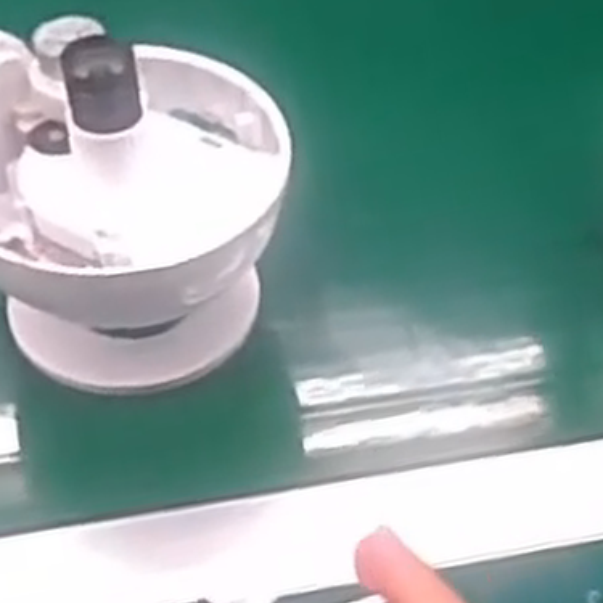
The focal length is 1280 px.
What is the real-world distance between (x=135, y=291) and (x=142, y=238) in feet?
0.059

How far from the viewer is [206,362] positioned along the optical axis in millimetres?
494

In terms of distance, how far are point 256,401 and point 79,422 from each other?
2.90 inches

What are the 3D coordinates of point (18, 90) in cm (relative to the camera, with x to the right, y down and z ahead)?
(-9.9, -7.4, 47.3)

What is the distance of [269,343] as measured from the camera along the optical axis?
549 millimetres

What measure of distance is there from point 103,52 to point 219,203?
2.37 inches

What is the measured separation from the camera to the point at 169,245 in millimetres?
426

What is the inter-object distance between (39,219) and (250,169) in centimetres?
7.3

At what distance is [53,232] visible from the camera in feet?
1.439

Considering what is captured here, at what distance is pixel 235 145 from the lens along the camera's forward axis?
18.27 inches

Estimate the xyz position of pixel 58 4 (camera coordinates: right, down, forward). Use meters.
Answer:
(-0.179, -0.221, 1.001)

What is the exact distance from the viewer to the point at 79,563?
1.858 feet

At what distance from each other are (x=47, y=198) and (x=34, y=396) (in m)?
0.121

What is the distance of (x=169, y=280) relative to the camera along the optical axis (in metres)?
0.426

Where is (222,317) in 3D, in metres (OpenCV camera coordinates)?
(-0.030, 0.007, 0.495)

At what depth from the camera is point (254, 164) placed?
452 mm

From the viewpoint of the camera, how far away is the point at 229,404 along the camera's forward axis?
548mm

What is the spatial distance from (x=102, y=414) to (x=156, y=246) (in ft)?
0.465
